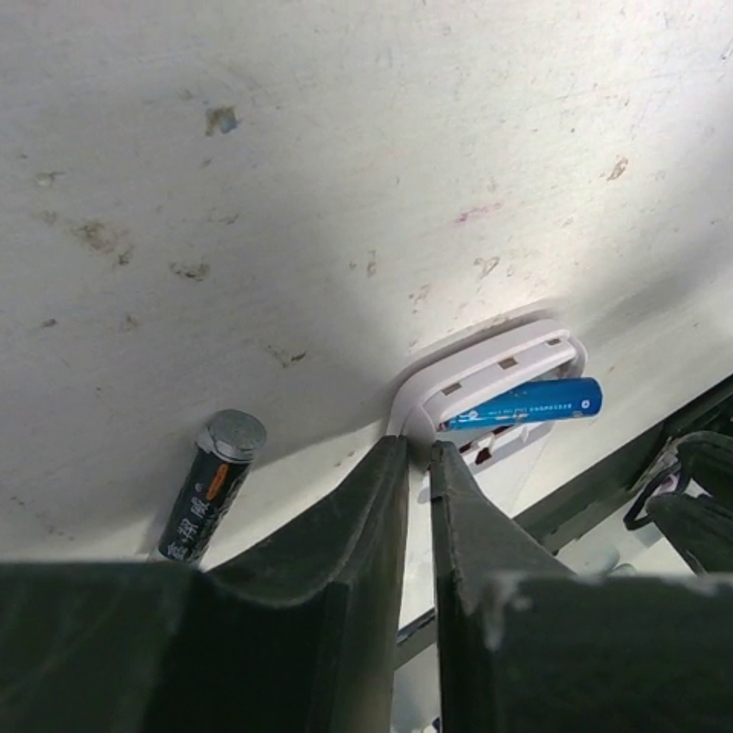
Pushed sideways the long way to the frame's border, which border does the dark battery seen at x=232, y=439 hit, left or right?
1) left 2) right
2
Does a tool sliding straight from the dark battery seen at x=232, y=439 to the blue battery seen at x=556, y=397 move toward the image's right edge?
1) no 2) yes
2
